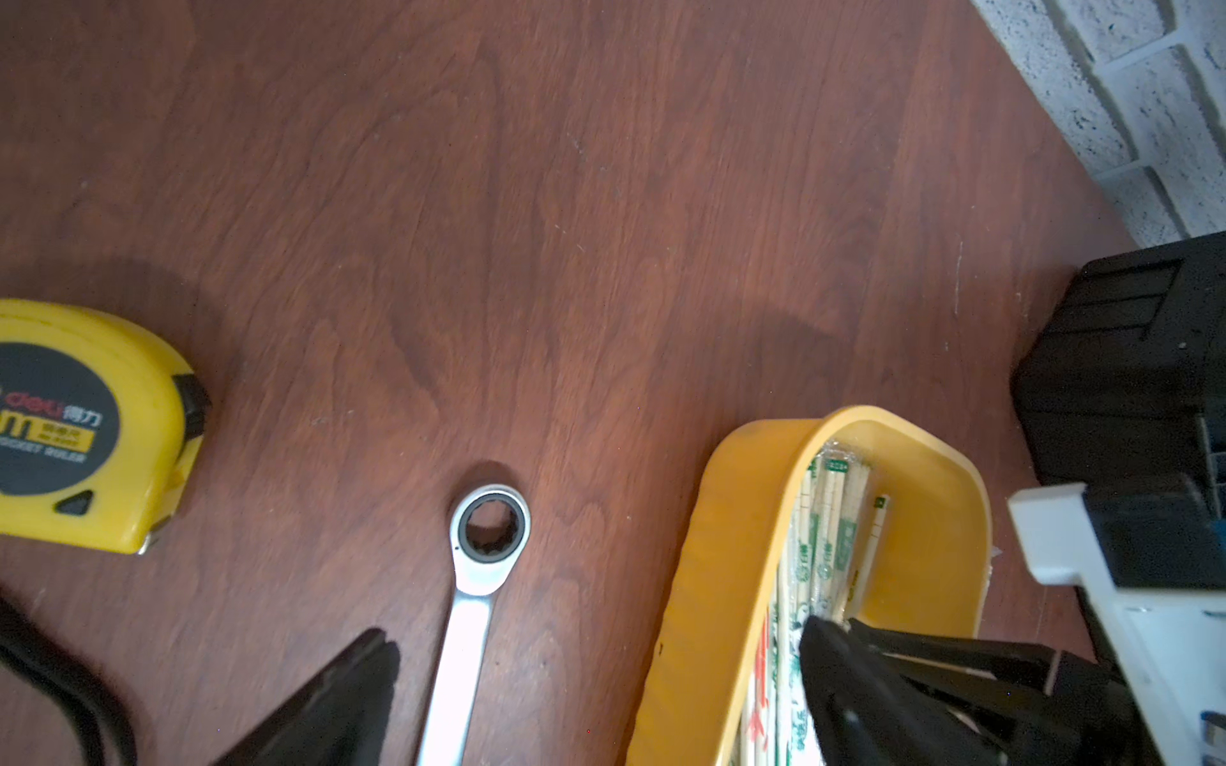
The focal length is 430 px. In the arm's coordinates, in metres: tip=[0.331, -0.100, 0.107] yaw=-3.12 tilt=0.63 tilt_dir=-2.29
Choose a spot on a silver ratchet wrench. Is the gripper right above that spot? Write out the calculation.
Silver ratchet wrench: at (483, 560)
Where the gripper would land: (511, 520)
Gap right in the picture ≈ -0.011 m
Gap up in the picture ≈ -0.012 m
Picture right, in the arm's axes = (cos(yaw), sin(yaw)) = (cos(-3.12), sin(-3.12)) = (-1.000, -0.022)
Picture up, in the arm's axes = (-sin(yaw), cos(yaw)) = (0.022, -1.000)
Move = gap right · picture right + gap up · picture up = -0.011 · (-1.000, -0.022) + (-0.012) · (0.022, -1.000) = (0.011, 0.012) m
Goal = tip + move = (0.331, -0.100) + (0.011, 0.012) = (0.342, -0.088) m
Distance to move = √(0.011² + 0.012²) = 0.016 m
Lined up (within 0.02 m)? 0.016 < 0.02, so yes
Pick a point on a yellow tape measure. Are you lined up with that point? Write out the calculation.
Yellow tape measure: at (104, 400)
Where the gripper would land: (511, 520)
Gap right in the picture ≈ -0.107 m
Gap up in the picture ≈ 0.048 m
Picture right, in the arm's axes = (cos(yaw), sin(yaw)) = (cos(-3.12), sin(-3.12)) = (-1.000, -0.022)
Picture up, in the arm's axes = (-sin(yaw), cos(yaw)) = (0.022, -1.000)
Move = gap right · picture right + gap up · picture up = -0.107 · (-1.000, -0.022) + 0.048 · (0.022, -1.000) = (0.108, -0.046) m
Goal = tip + move = (0.331, -0.100) + (0.108, -0.046) = (0.439, -0.146) m
Distance to move = √(0.108² + (-0.046)²) = 0.117 m
Lined up (within 0.02 m)? 0.117 ≥ 0.02, so no
